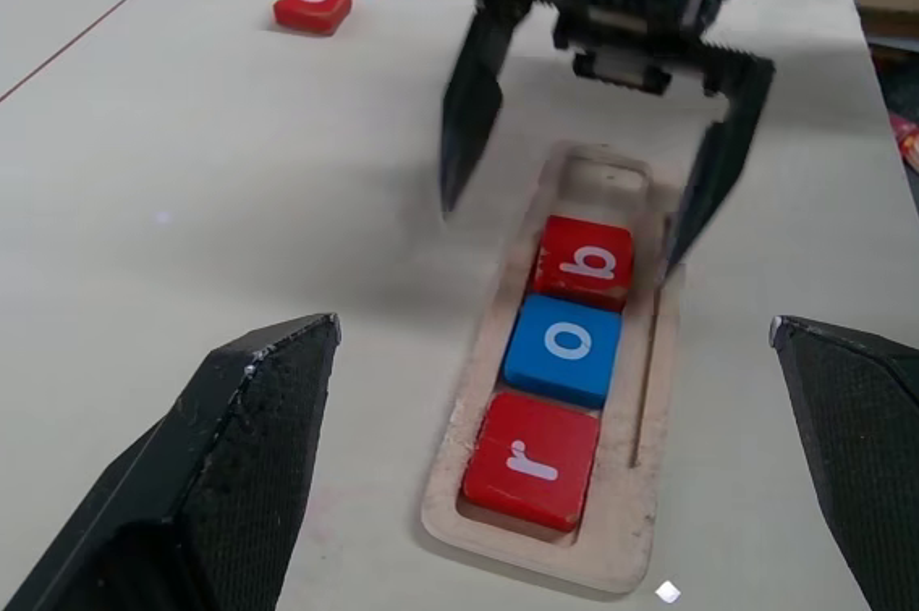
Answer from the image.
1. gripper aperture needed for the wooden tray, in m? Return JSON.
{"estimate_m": 0.062}
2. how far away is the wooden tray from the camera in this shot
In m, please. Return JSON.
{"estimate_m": 0.161}
